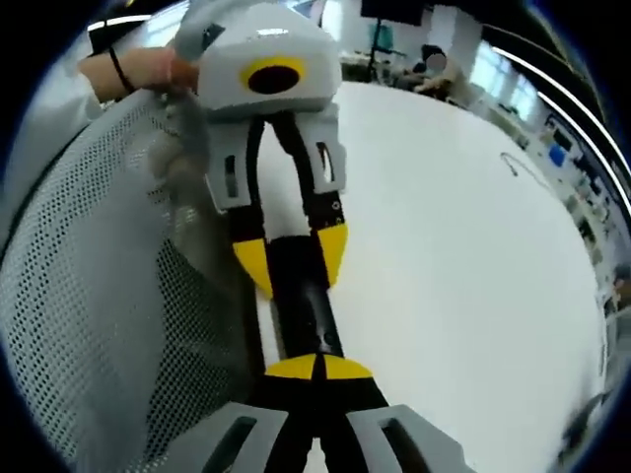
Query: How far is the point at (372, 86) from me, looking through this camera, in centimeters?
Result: 52
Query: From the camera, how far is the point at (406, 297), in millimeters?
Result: 163
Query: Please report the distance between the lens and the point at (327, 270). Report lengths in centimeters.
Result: 14
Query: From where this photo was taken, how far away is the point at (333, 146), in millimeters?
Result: 118
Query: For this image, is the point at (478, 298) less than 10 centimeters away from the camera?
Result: No.
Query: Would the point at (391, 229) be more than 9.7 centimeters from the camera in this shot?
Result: Yes.
